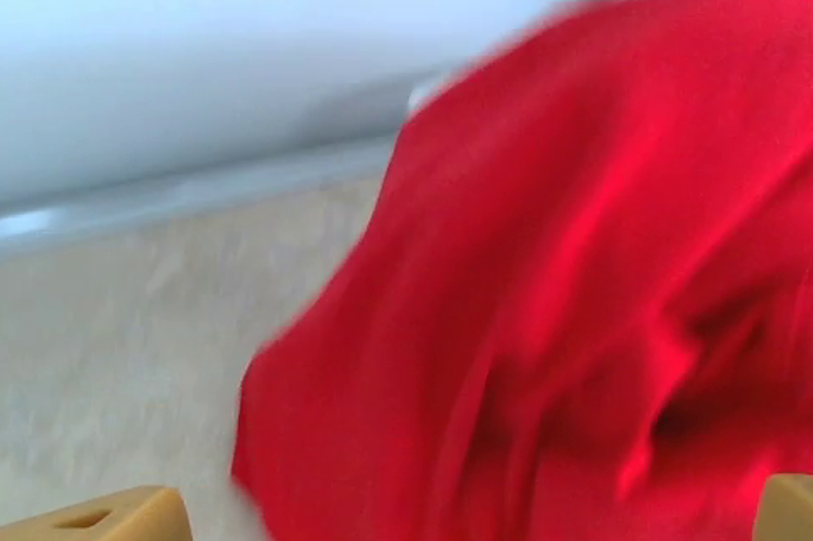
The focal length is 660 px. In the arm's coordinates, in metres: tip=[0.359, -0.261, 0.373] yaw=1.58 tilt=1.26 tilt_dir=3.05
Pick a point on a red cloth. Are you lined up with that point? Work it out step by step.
Red cloth: at (627, 296)
Going straight down, the gripper lands: below the picture
Gap right in the picture ≈ 0.052 m
Gap up in the picture ≈ 0.078 m
Picture right, in the arm's axes = (cos(yaw), sin(yaw)) = (cos(1.58), sin(1.58)) = (-0.009, 1.000)
Picture up, in the arm's axes = (-sin(yaw), cos(yaw)) = (-1.000, -0.009)
Move = gap right × picture right + gap up × picture up = 0.052 × (-0.009, 1.000) + 0.078 × (-1.000, -0.009) = (-0.078, 0.051) m
Goal = tip + move = (0.359, -0.261) + (-0.078, 0.051) = (0.281, -0.210) m
Length of the move = √((-0.078)² + 0.051²) = 0.093 m
Lined up (within 0.02 m)? 0.093 ≥ 0.02, so no
